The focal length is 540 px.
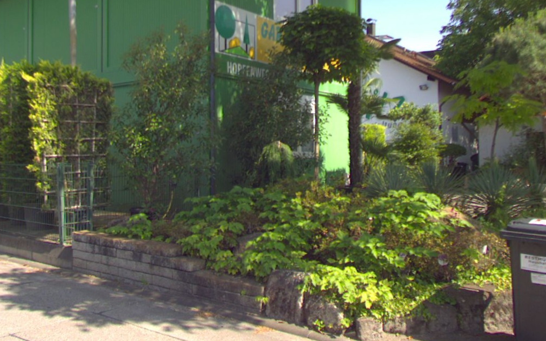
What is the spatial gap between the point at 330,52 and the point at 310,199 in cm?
415

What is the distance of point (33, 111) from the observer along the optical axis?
720cm

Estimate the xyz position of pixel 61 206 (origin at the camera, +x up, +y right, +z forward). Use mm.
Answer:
(-475, -2825, 6952)

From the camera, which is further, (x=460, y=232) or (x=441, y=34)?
(x=441, y=34)

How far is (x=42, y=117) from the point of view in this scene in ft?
23.4

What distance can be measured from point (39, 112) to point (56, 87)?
483 mm

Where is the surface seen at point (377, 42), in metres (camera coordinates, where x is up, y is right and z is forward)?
(2.62, 2.15, 11.52)

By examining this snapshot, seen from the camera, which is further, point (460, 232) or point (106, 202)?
point (106, 202)

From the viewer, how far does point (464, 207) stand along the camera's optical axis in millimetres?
6164

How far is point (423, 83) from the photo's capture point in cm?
2895

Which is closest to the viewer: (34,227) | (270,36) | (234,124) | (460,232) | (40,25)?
(460,232)

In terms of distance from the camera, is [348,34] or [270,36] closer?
[348,34]

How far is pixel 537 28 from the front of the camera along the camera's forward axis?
18.0 meters

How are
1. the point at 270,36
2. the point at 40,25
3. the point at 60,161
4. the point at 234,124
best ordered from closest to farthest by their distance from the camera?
the point at 60,161 < the point at 234,124 < the point at 270,36 < the point at 40,25

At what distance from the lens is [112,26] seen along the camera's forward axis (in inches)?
428

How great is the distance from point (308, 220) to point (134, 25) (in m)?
6.35

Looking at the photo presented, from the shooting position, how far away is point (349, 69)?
9.94 m

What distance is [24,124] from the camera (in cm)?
784

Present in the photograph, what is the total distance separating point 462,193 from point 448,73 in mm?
25435

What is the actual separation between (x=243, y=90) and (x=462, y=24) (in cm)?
2201

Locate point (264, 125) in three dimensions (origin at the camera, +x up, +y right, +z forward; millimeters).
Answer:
(750, -147, 9302)

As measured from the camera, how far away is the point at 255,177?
10396mm

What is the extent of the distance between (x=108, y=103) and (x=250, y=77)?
97.5 inches
